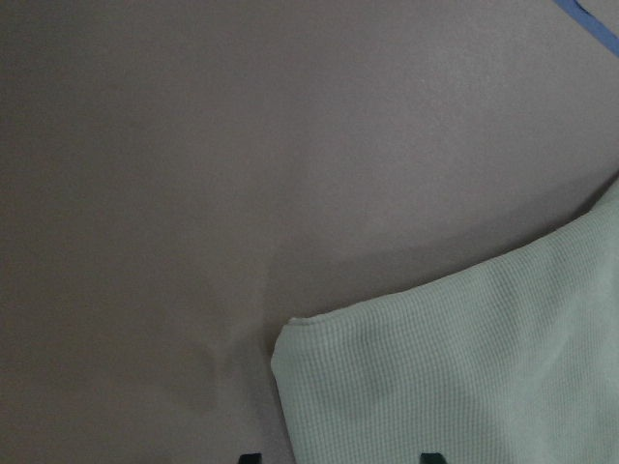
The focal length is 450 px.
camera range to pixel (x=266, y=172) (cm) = 19.0
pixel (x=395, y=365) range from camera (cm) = 18.1
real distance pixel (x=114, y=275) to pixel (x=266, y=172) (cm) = 7.2
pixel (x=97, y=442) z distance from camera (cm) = 16.8
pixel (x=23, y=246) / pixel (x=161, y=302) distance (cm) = 5.2
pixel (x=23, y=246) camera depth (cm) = 16.3
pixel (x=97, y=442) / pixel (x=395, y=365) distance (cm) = 11.8
